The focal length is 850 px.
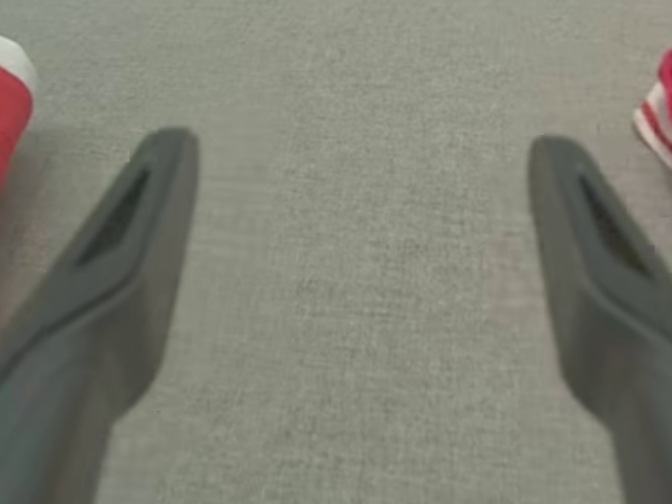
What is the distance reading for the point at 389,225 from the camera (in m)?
0.289

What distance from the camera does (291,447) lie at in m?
0.240

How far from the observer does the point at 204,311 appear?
27.2 cm

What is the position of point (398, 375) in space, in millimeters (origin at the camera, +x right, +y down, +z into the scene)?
(17, 34, 251)

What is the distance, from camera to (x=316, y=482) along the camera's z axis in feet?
0.765

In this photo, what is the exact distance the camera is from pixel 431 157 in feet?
1.023

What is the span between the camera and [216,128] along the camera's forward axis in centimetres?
33.6

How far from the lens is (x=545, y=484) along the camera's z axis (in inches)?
8.88

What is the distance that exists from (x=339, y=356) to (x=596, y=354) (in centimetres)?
17.3

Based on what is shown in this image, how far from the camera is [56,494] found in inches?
2.82

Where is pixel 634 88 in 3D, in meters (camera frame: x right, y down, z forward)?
(0.119, -0.065, 0.332)

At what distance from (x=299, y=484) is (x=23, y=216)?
145mm

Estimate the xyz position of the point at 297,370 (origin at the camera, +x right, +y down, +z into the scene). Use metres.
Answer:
(-0.011, 0.033, 0.255)

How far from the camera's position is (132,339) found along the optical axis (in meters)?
0.087
